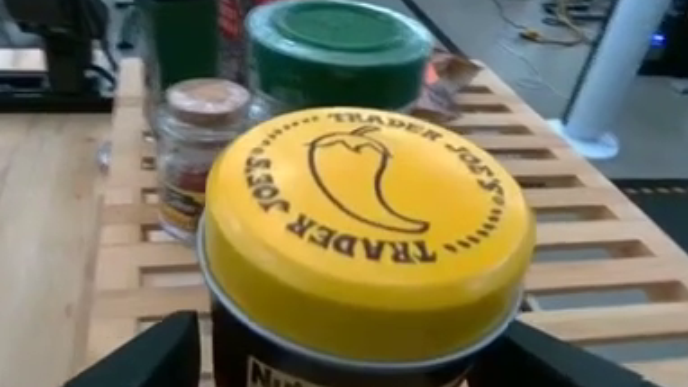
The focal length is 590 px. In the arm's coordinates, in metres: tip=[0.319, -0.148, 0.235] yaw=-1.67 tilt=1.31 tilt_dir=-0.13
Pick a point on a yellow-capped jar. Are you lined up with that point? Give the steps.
Yellow-capped jar: pixel (366, 261)
Spot straight below the gripper: (327, 341)
Offset right in the image ≈ -0.002 m
Offset up in the image ≈ -0.020 m (measured parallel to the ground, though from here the point appears above the landing spot)
Image right, in the arm's axes = (cos(yaw), sin(yaw)) = (cos(-1.67), sin(-1.67)) = (-0.099, -0.995)
Image up, in the arm's axes = (-sin(yaw), cos(yaw)) = (0.995, -0.099)
Move = offset right * image right + offset up * image up = -0.002 * (-0.099, -0.995) + (-0.020) * (0.995, -0.099) = (-0.020, 0.004) m
New position = tip + move = (0.319, -0.148) + (-0.020, 0.004) = (0.299, -0.144) m
Distance to move = sqrt((-0.020)^2 + 0.004^2) = 0.02040 m
Lined up (within 0.02 m)? 0.02040 >= 0.02, so no
